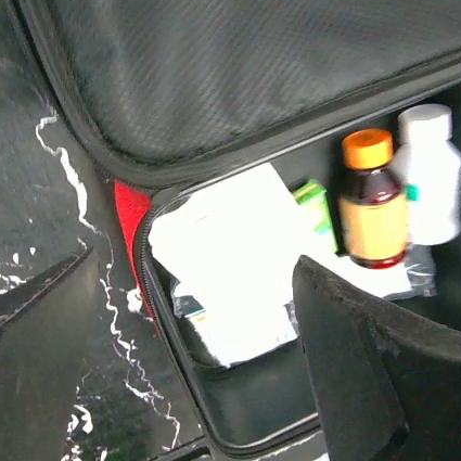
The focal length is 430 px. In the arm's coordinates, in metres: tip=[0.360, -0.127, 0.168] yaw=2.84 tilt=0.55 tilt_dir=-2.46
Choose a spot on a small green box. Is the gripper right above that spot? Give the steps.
Small green box: at (310, 197)
Where the gripper would land: (156, 198)
Offset right in the image ≈ 0.122 m
Offset up in the image ≈ -0.039 m
Image right, in the arm's axes = (cos(yaw), sin(yaw)) = (cos(2.84), sin(2.84)) = (-0.955, 0.297)
Image up, in the arm's axes = (-sin(yaw), cos(yaw)) = (-0.297, -0.955)
Move = offset right · image right + offset up · image up = 0.122 · (-0.955, 0.297) + (-0.039) · (-0.297, -0.955) = (-0.105, 0.073) m
New position = tip + move = (0.360, -0.127) + (-0.105, 0.073) = (0.255, -0.054) m
Distance to move = √((-0.105)² + 0.073²) = 0.128 m
Lined up (within 0.02 m)? 0.128 ≥ 0.02, so no
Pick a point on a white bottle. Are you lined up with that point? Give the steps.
White bottle: at (429, 163)
Where the gripper would land: (156, 198)
Offset right in the image ≈ 0.204 m
Offset up in the image ≈ -0.016 m (as if seen from straight overhead; perspective puts the point's pixel above the landing spot)
Image right, in the arm's axes = (cos(yaw), sin(yaw)) = (cos(2.84), sin(2.84)) = (-0.955, 0.297)
Image up, in the arm's axes = (-sin(yaw), cos(yaw)) = (-0.297, -0.955)
Move = offset right · image right + offset up · image up = 0.204 · (-0.955, 0.297) + (-0.016) · (-0.297, -0.955) = (-0.190, 0.076) m
New position = tip + move = (0.360, -0.127) + (-0.190, 0.076) = (0.170, -0.051) m
Distance to move = √((-0.190)² + 0.076²) = 0.205 m
Lined up (within 0.02 m)? 0.205 ≥ 0.02, so no
